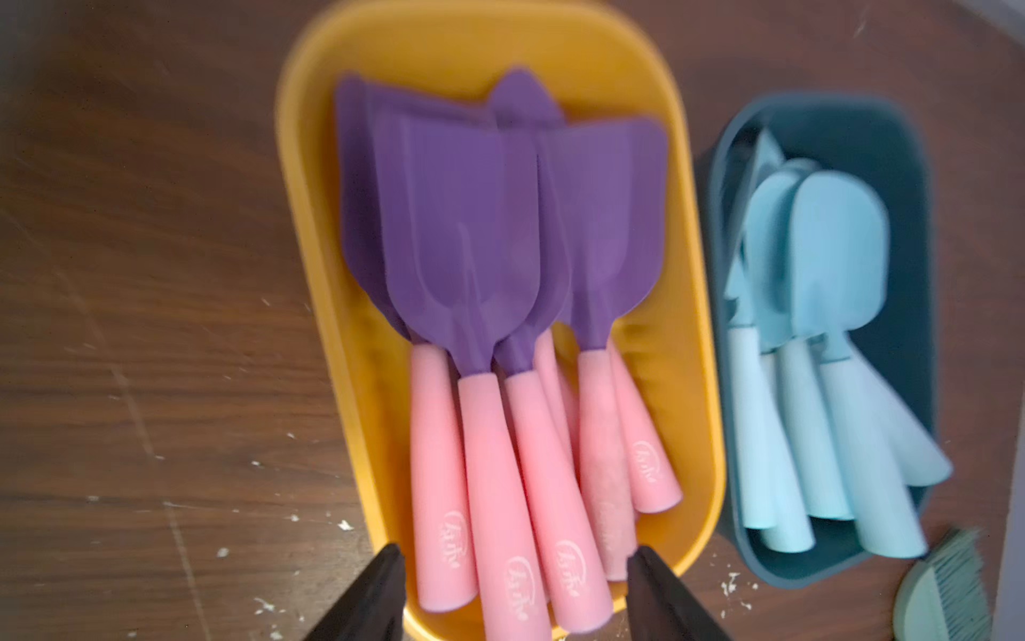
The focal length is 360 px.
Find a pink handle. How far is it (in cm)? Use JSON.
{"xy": [514, 608], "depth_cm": 13.9}
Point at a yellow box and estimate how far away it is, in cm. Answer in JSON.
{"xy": [443, 47], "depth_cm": 14.9}
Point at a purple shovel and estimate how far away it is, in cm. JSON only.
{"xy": [457, 174], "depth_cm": 15.1}
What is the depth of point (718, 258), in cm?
17.6
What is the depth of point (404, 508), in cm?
16.2
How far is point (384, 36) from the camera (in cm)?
13.7
